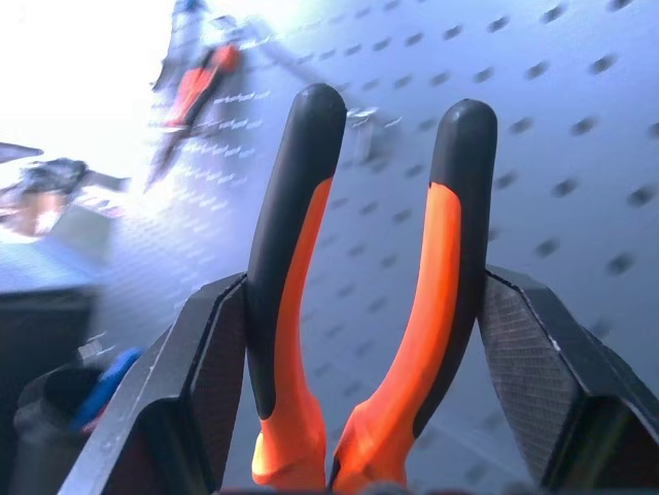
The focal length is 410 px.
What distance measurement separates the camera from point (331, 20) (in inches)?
9.03

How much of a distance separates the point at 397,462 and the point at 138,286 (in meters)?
0.340

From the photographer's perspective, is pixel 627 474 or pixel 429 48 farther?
pixel 429 48

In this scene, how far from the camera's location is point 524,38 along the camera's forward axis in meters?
0.153

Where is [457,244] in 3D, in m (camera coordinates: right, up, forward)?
(0.029, 0.001, 0.087)

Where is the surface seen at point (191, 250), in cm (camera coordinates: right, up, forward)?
(-10.4, -0.1, 31.5)

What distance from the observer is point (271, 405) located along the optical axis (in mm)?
91

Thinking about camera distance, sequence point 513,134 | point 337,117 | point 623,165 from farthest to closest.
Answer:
point 513,134 > point 623,165 > point 337,117

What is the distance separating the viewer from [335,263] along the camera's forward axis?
19.9 centimetres

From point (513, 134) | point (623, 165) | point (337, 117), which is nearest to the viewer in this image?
point (337, 117)

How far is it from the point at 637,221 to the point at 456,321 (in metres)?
0.077

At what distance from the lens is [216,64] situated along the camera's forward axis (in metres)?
0.303

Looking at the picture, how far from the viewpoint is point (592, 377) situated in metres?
0.061

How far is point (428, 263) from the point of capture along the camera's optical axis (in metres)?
0.090

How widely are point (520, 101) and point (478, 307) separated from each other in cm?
9.8

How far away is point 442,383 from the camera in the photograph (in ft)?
0.294

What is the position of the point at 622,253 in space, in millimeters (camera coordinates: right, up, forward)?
(91, -1, 123)

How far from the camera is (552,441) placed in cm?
6.6

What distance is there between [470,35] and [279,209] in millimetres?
136

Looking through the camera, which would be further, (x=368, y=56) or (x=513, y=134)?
(x=368, y=56)

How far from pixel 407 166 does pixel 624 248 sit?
88 millimetres

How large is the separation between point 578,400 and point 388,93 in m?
0.165
